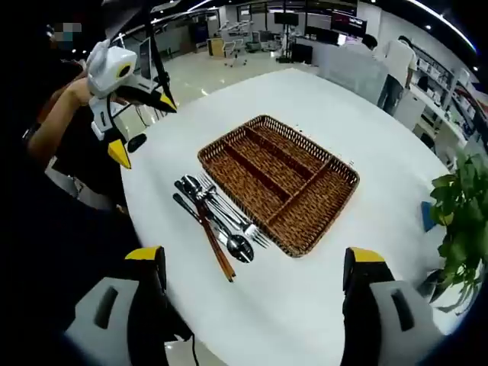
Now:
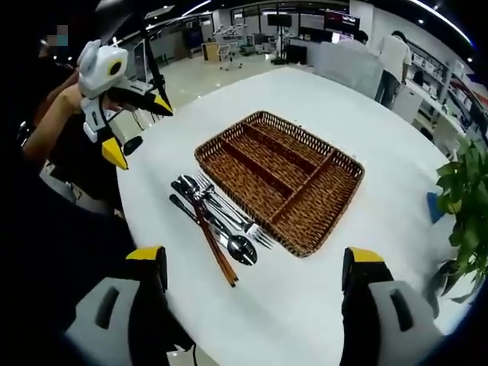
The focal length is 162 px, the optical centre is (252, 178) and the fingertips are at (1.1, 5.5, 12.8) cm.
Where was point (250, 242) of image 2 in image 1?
[248, 241]
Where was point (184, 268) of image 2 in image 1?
[185, 264]
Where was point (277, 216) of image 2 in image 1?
[274, 219]
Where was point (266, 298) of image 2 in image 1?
[261, 295]
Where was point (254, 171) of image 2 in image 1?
[254, 175]
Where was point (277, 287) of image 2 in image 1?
[271, 284]
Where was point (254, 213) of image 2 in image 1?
[252, 215]
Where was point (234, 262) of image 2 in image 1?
[232, 259]
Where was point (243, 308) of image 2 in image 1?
[240, 304]
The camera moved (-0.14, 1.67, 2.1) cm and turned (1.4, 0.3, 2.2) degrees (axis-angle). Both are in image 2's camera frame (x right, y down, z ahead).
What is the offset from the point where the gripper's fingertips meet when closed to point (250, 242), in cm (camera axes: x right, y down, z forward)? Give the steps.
Match in image 1: (248, 241)
Lens distortion: small
With the camera's turn undone = (248, 241) rotated by (-1.4, -0.3, -2.2) degrees = (250, 246)
Disparity in y = 246 - 242 = 4 px, too small to triangulate
Depth ~ 28.9 cm
Right of the camera ~ -0.4 cm
Down from the camera ~ 12.0 cm
From the fingertips = (right, down, depth) - fingertips = (-0.4, 12.0, 28.9) - (1.1, 5.5, 12.8) = (-1.5, 6.5, 16.1) cm
Between the fingers? no
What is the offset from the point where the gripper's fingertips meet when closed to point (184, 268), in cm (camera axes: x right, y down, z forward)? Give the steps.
Match in image 1: (185, 264)
Lens distortion: too large to triangulate
Depth ~ 26.4 cm
Right of the camera ~ -13.7 cm
Down from the camera ~ 18.0 cm
From the fingertips = (right, down, depth) - fingertips = (-13.7, 18.0, 26.4) - (1.1, 5.5, 12.8) = (-14.8, 12.5, 13.6) cm
Between the fingers? no
